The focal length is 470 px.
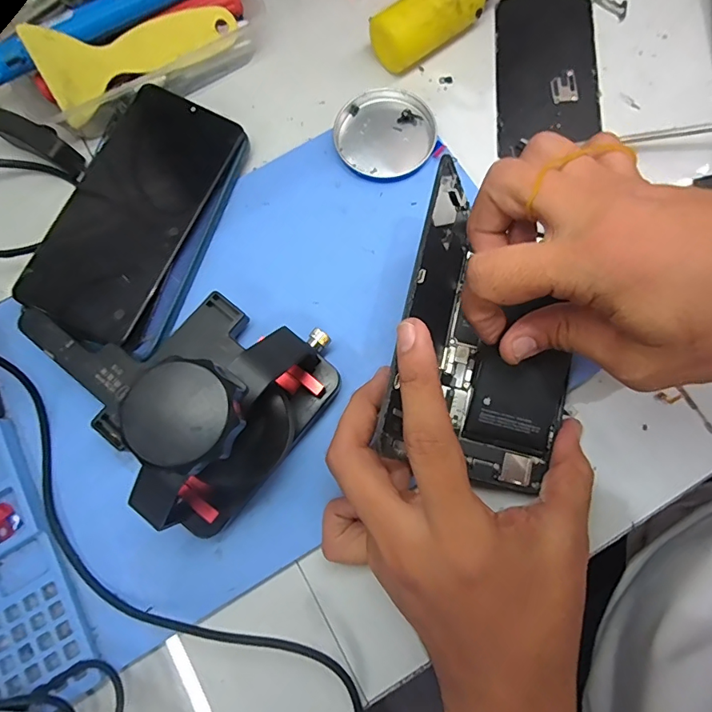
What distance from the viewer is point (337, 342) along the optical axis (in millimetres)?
278

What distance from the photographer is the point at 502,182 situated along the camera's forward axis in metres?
0.204

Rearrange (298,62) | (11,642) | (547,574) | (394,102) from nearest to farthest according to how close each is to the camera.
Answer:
(547,574)
(11,642)
(394,102)
(298,62)

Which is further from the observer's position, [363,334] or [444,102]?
[444,102]

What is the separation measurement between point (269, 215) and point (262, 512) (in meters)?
0.179

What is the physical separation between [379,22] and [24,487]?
1.151 feet

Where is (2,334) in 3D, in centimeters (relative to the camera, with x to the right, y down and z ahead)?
(-21.7, -1.4, 29.5)

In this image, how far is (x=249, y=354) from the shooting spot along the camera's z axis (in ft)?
0.682

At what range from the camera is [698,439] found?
0.257 meters

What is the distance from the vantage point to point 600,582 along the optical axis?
1.408 feet

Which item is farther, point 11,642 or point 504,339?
point 11,642

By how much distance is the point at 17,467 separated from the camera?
0.877 feet

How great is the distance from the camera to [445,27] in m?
0.307

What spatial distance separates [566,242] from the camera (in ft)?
0.574

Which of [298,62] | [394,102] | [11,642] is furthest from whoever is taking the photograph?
[298,62]

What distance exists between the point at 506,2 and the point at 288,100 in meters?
0.174

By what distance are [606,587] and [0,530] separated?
463 mm

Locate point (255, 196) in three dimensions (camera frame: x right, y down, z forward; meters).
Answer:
(-0.065, -0.104, 0.305)

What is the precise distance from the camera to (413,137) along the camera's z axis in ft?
0.997

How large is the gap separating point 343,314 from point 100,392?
0.455 feet

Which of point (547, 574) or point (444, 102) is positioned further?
point (444, 102)

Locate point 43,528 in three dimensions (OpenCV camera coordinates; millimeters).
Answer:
(-167, 92, 260)

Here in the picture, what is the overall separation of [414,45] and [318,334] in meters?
0.206
